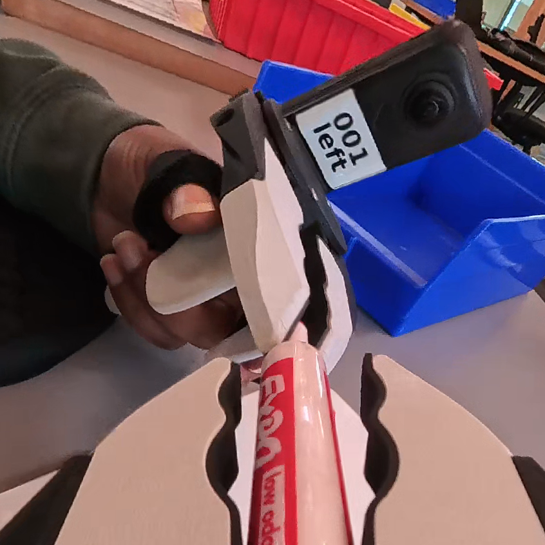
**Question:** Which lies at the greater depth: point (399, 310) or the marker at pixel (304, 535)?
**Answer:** Point (399, 310) is farther.

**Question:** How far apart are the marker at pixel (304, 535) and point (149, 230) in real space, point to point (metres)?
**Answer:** Around 0.159 metres.

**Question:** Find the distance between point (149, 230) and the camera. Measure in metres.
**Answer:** Looks like 0.211 metres.

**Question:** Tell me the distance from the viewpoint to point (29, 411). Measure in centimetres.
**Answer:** The camera is 21.2 centimetres from point (29, 411).

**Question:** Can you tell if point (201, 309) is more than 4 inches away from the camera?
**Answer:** yes

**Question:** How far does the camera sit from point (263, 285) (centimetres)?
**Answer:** Looks like 14.7 centimetres.

